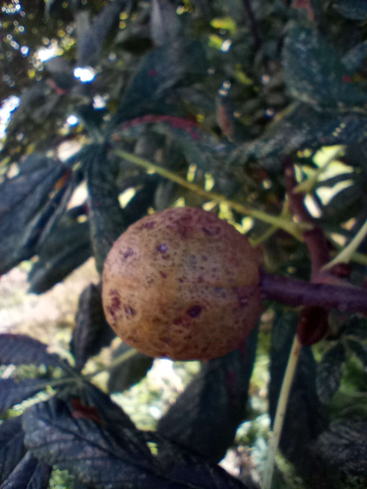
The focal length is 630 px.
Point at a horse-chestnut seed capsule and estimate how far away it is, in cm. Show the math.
Pixel: (181, 285)
Endpoints: (104, 273), (259, 298)
Size in pixels = √((259 − 104)² + (298 − 273)²) = 157 px
Physical size ≈ 4.4 cm
Depth = focal length × physical size ÷ size in pixels = 630 × 4.4 ÷ 157 = 17.7 cm
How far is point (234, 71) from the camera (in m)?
0.272
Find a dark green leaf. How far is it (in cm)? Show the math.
Pixel: (299, 397)
Endpoints: (282, 309), (315, 485)
Size in pixels = √((315 − 282)² + (485 − 309)²) = 179 px
Physical size ≈ 6.2 cm
Depth = focal length × physical size ÷ size in pixels = 630 × 6.2 ÷ 179 = 21.8 cm
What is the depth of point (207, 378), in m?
0.232
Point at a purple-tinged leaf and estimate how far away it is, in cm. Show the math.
Pixel: (212, 405)
Endpoints: (185, 447), (258, 331)
Size in pixels = √((258 − 185)² + (447 − 331)²) = 137 px
Physical size ≈ 4.9 cm
Depth = focal length × physical size ÷ size in pixels = 630 × 4.9 ÷ 137 = 22.5 cm
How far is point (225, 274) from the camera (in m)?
0.176
